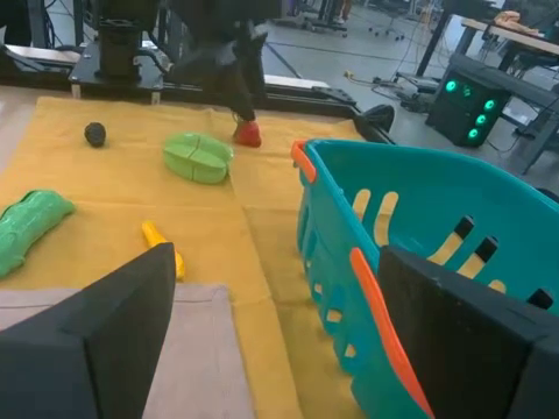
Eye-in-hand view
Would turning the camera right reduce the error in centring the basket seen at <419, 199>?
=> yes
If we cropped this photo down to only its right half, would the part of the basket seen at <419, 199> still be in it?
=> yes
